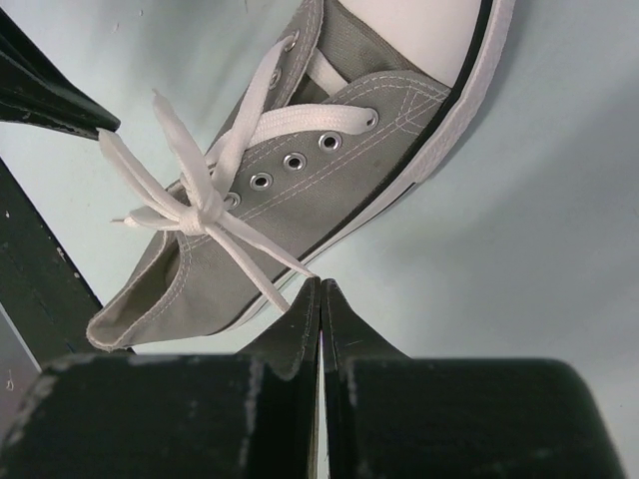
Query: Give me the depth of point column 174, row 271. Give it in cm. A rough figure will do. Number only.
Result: 20
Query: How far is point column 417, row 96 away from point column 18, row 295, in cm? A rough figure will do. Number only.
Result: 42
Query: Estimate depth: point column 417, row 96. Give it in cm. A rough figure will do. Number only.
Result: 15
